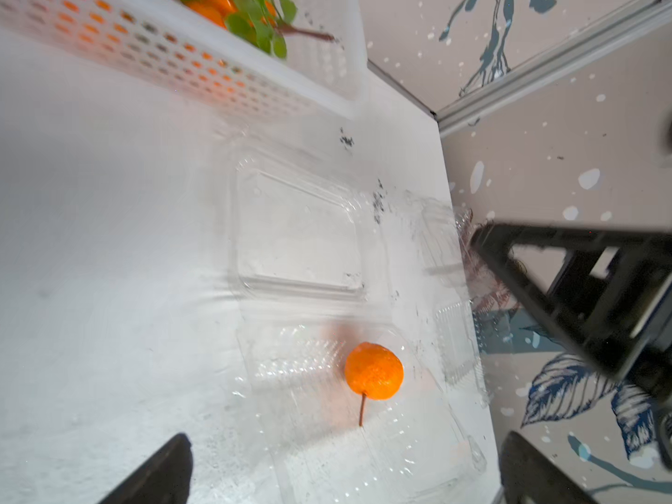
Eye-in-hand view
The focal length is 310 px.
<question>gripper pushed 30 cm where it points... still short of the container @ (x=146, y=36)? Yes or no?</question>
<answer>No.</answer>
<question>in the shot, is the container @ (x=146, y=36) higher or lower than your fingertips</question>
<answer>Higher.</answer>
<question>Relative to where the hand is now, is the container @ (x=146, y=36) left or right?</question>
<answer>Left.</answer>
